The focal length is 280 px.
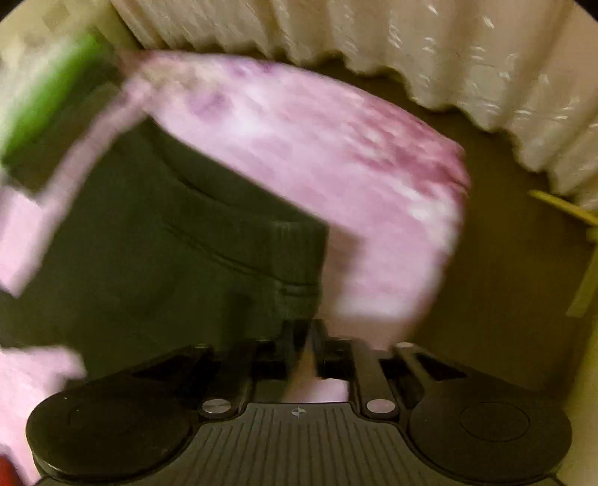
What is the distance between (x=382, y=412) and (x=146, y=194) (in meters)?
0.294

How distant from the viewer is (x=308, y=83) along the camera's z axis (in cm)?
28.8

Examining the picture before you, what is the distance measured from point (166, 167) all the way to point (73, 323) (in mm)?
205

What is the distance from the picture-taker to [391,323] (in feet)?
0.693

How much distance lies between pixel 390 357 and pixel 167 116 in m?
0.400

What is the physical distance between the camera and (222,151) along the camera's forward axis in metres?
0.283

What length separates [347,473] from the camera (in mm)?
39

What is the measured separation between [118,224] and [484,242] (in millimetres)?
396

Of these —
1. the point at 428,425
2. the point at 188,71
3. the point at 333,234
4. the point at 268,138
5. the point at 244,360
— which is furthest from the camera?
the point at 188,71

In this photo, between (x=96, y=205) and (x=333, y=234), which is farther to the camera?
(x=96, y=205)

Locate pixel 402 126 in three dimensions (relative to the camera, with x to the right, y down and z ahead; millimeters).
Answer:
(106, -139, 251)

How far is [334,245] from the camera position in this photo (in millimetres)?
233

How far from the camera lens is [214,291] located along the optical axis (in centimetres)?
21.5

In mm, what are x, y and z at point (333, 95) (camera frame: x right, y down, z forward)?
(39, -186, 274)

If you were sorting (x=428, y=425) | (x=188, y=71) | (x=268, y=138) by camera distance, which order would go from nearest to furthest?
1. (x=428, y=425)
2. (x=268, y=138)
3. (x=188, y=71)

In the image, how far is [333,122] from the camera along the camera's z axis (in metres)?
0.262

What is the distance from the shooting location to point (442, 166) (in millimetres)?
233

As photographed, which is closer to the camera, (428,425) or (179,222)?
(428,425)

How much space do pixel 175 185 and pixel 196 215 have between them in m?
0.049

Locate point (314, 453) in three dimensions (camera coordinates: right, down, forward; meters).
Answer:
(0.003, 0.036, 0.044)

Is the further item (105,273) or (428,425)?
(105,273)

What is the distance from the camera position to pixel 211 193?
23.6 cm

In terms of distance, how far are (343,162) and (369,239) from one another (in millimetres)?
78
